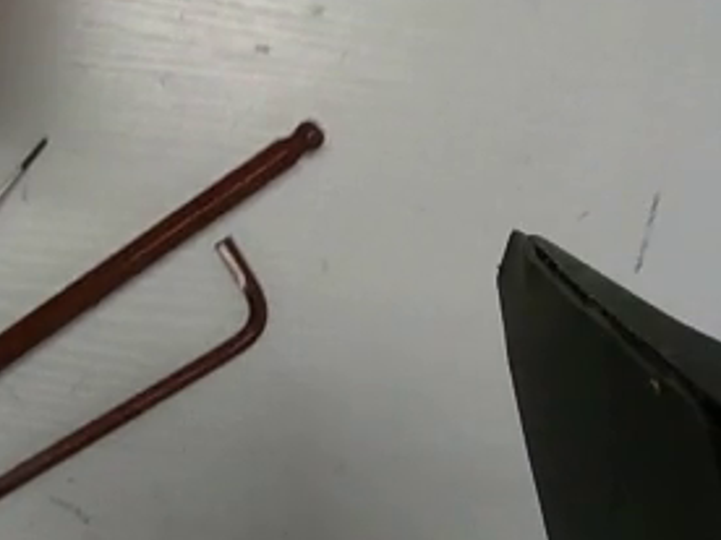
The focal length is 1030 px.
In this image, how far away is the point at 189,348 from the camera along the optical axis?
1.098 feet

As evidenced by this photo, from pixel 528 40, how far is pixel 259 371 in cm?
14.2

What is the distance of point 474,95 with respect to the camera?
0.341m

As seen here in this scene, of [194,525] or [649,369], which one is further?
[194,525]

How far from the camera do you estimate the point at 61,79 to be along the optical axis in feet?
1.049

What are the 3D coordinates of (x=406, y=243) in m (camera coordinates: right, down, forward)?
(0.014, -0.009, 0.342)

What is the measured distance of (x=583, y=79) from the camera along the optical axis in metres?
0.346

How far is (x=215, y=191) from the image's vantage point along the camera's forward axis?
1.079ft

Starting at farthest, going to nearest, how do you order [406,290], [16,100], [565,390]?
1. [406,290]
2. [16,100]
3. [565,390]

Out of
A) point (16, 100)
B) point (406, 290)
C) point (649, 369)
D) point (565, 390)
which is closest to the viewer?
point (649, 369)

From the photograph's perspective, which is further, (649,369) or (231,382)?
(231,382)

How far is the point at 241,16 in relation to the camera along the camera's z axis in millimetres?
327

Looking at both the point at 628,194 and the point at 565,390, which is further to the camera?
the point at 628,194

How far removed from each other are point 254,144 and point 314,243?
1.50 inches

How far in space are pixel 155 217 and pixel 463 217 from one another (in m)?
0.102

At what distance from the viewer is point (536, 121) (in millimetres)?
345

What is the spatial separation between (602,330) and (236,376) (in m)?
0.237

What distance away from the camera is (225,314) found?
0.335 meters

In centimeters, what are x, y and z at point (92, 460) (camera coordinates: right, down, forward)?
(-8.7, 6.1, 33.4)

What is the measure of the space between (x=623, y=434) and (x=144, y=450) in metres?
0.252

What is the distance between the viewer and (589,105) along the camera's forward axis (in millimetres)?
348

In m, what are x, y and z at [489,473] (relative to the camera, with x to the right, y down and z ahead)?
(0.042, 0.066, 0.354)

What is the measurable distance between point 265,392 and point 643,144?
151mm
